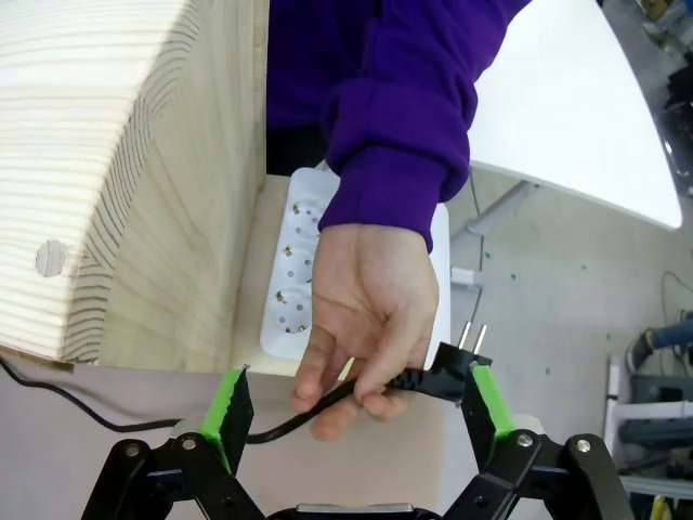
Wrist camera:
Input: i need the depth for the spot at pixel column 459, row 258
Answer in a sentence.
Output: Relative to the camera, the spot at pixel column 459, row 258 sits at a depth of 1510 mm.
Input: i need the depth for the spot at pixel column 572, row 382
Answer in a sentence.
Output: Relative to the camera, the spot at pixel column 572, row 382 sits at a depth of 1439 mm.
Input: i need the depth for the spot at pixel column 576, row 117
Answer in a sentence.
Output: Relative to the camera, the spot at pixel column 576, row 117 sits at a depth of 630 mm.
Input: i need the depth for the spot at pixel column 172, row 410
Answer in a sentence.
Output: Relative to the camera, the spot at pixel column 172, row 410 sits at a depth of 359 mm.
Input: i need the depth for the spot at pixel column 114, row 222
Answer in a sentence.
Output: Relative to the camera, the spot at pixel column 114, row 222 sits at a depth of 83 mm.
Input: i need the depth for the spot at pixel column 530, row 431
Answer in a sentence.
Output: Relative to the camera, the spot at pixel column 530, row 431 sits at a depth of 94 mm.
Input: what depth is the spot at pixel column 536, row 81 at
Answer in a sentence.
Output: The distance between the lens and the spot at pixel column 536, row 81 is 639 mm.
